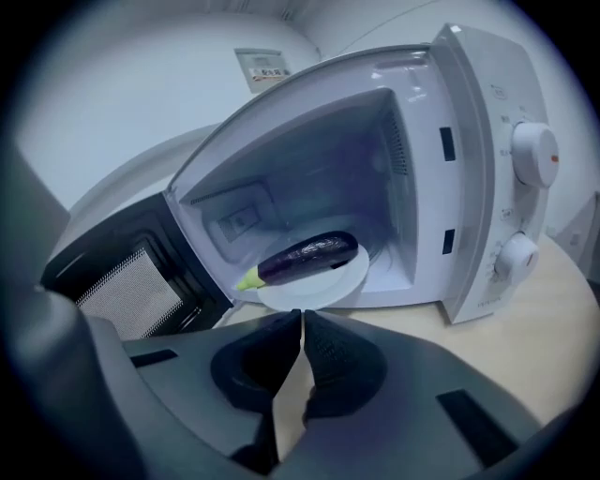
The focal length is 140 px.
[INFO] eggplant in frame: Yes.
[INFO] the spot at (x=311, y=206) distance to camera: 39.4 cm.
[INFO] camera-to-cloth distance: Cloth not visible.
